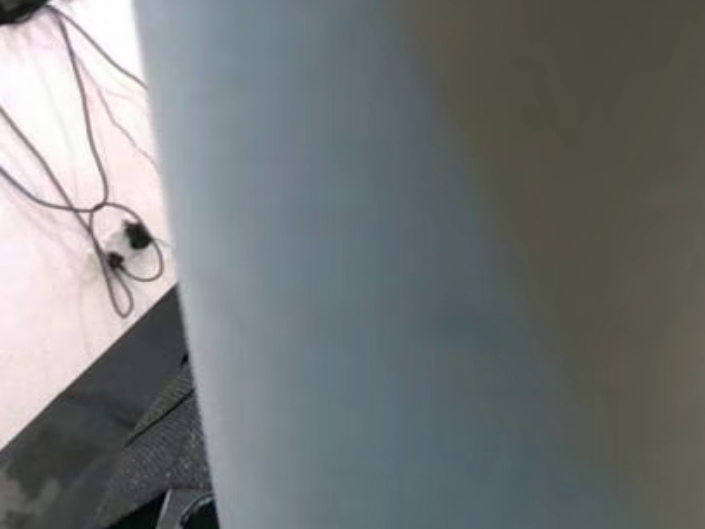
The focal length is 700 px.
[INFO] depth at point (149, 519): 72mm.
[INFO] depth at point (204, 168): 51mm.
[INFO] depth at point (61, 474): 349mm.
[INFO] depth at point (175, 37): 48mm.
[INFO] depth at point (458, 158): 46mm.
